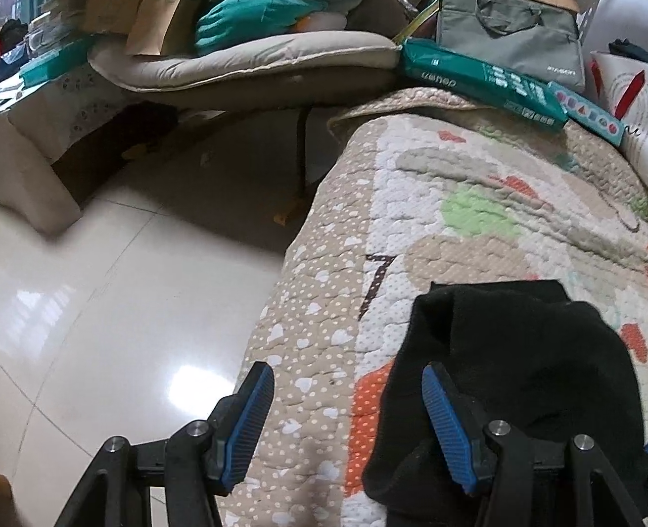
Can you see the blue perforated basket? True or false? false
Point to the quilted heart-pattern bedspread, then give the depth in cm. column 448, row 212, 28.1 centimeters
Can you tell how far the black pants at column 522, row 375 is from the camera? 11.5 centimeters
